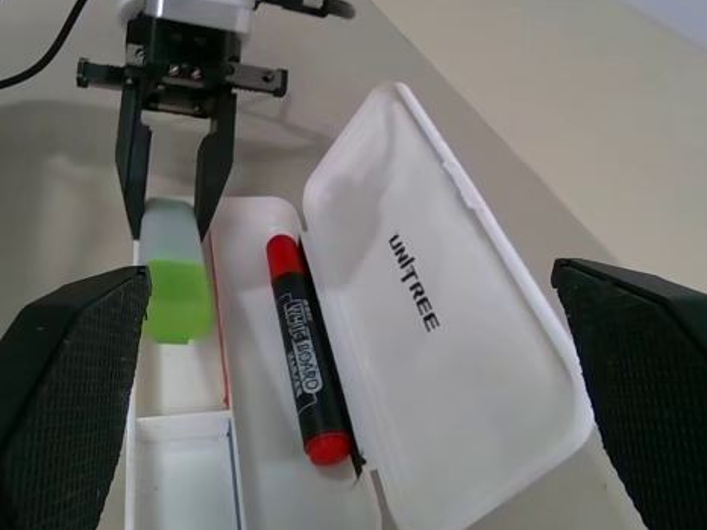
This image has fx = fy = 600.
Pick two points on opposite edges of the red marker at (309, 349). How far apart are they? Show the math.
Actual span ≈ 1.7 cm
Edges: (285, 354), (324, 346)
Span in the image = √((324 - 285)² + (354 - 346)²) = 40 px
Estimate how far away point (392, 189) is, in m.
0.275
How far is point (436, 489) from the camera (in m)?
0.200
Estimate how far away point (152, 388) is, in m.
0.258
